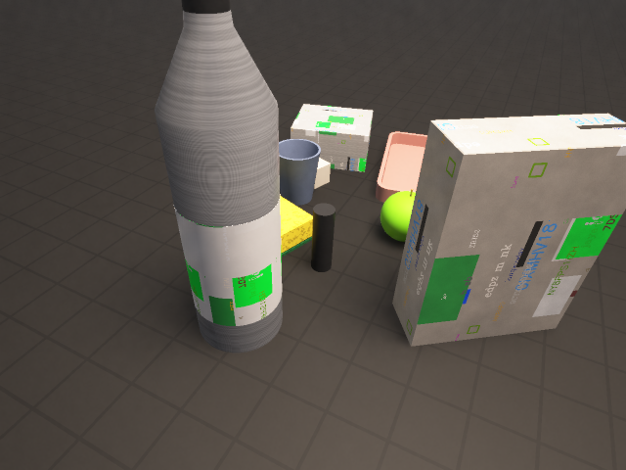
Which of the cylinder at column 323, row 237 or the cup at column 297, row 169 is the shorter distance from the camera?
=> Looks like the cylinder.
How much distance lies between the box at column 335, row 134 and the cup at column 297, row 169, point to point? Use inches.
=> 5.3 inches
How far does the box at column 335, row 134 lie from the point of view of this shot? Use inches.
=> Close to 26.6 inches.
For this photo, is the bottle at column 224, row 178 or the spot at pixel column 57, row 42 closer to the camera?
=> The bottle at column 224, row 178 is in front.
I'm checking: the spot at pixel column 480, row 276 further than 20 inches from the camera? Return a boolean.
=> False
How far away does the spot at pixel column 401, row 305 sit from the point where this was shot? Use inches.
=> Looks like 17.4 inches.
